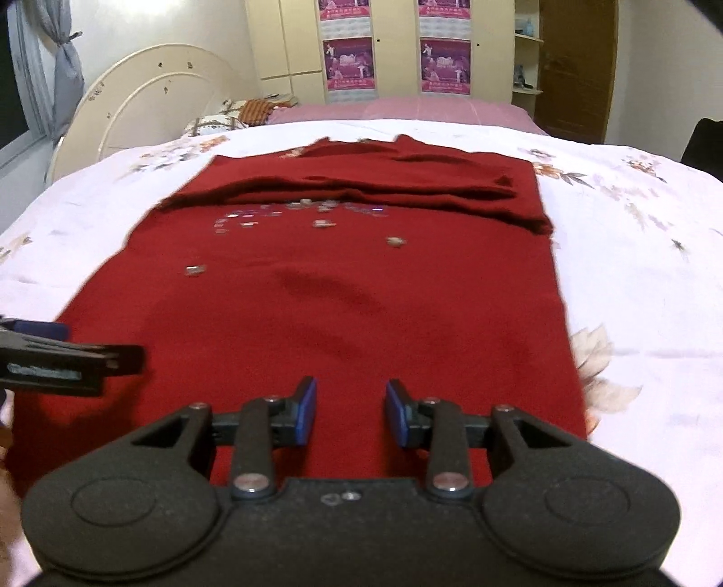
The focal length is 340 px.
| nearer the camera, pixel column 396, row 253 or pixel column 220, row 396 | pixel column 220, row 396 |
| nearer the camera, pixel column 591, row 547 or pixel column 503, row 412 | pixel column 591, row 547 |
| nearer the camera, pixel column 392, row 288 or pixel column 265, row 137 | pixel column 392, row 288 |
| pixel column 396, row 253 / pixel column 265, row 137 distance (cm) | 46.1 |
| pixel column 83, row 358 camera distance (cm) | 12.3 |
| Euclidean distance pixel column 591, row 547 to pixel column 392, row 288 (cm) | 20.5 |
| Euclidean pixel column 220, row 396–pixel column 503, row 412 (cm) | 15.2 |
